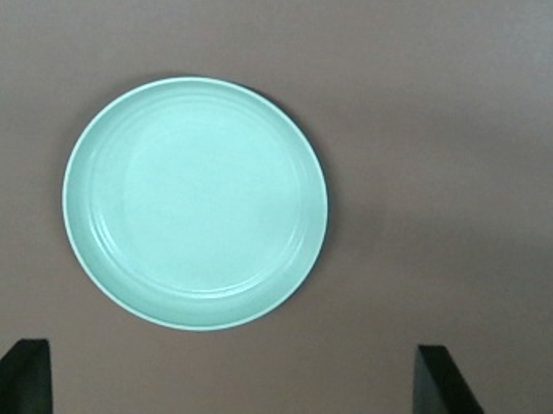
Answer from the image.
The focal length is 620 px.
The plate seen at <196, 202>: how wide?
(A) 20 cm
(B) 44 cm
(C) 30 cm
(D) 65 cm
A
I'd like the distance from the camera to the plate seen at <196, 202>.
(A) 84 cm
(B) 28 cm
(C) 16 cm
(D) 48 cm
D
